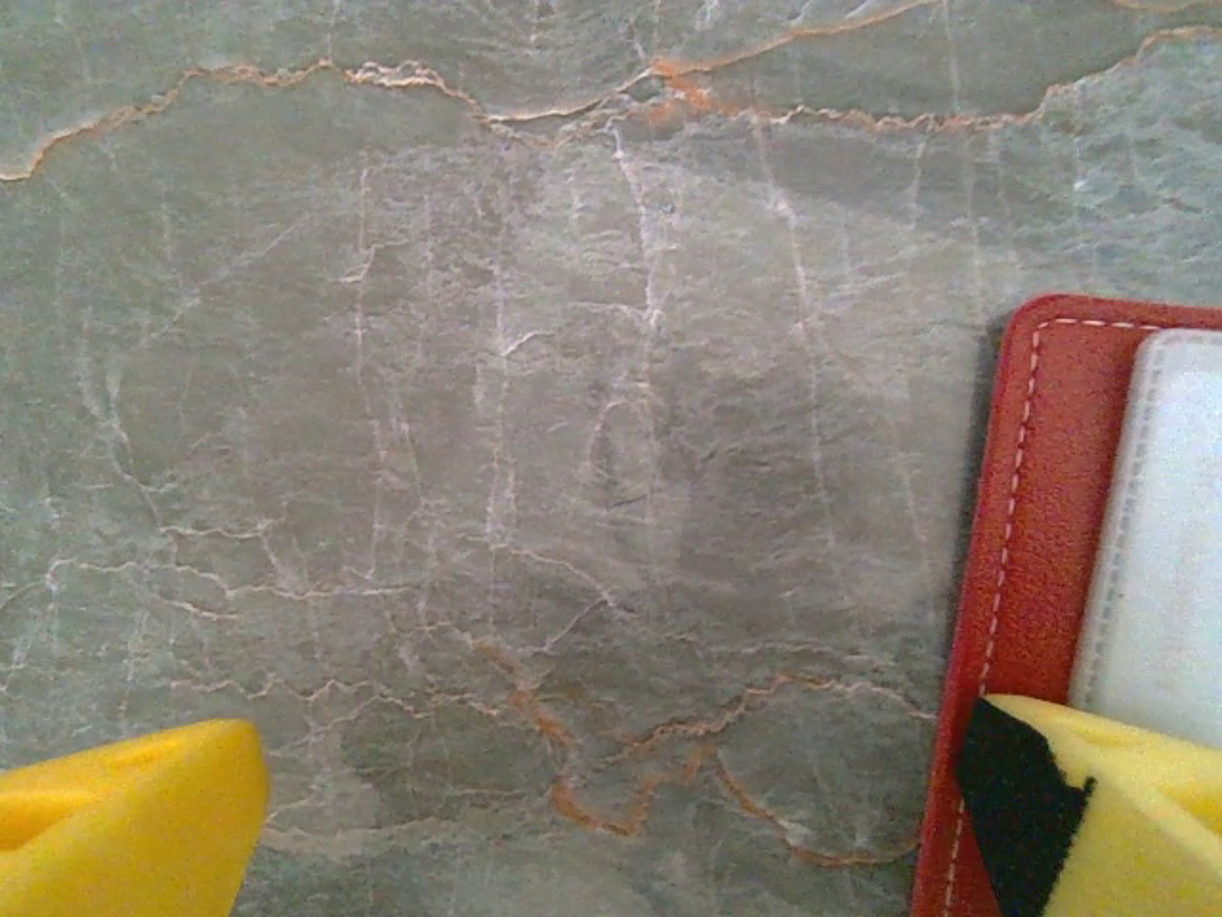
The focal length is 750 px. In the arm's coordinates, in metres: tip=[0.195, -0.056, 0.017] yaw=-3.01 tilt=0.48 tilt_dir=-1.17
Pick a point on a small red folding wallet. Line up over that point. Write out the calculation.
Small red folding wallet: at (1072, 344)
Spot straight below the gripper: (623, 709)
Gap right in the picture ≈ 0.058 m
Gap up in the picture ≈ 0.048 m
Picture right, in the arm's axes = (cos(yaw), sin(yaw)) = (cos(-3.01), sin(-3.01)) = (-0.991, -0.131)
Picture up, in the arm's axes = (-sin(yaw), cos(yaw)) = (0.131, -0.991)
Move = gap right × picture right + gap up × picture up = 0.058 × (-0.991, -0.131) + 0.048 × (0.131, -0.991) = (-0.051, -0.055) m
Goal = tip + move = (0.195, -0.056) + (-0.051, -0.055) = (0.144, -0.111) m
Length of the move = √((-0.051)² + (-0.055)²) = 0.075 m
Lined up before moving (within 0.02 m)? 0.075 ≥ 0.02, so no
